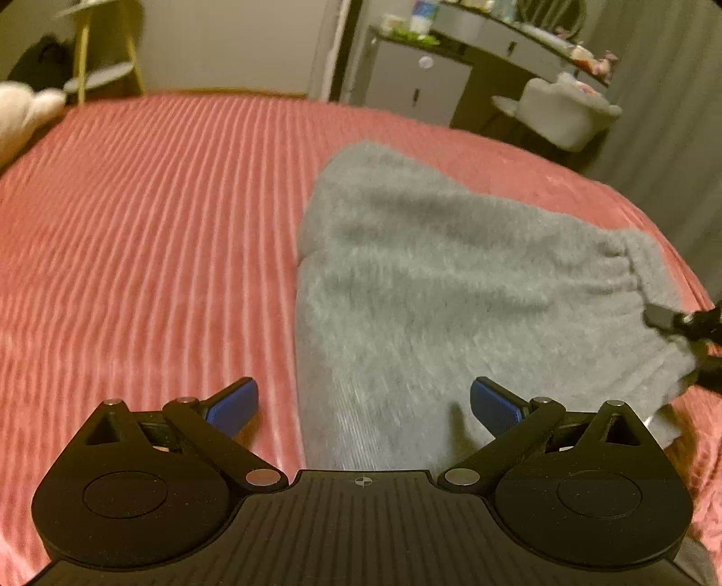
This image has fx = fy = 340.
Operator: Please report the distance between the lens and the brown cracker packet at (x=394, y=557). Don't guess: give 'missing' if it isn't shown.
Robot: missing
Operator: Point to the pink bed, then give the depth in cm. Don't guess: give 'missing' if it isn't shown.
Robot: (x=158, y=226), 23.0 cm
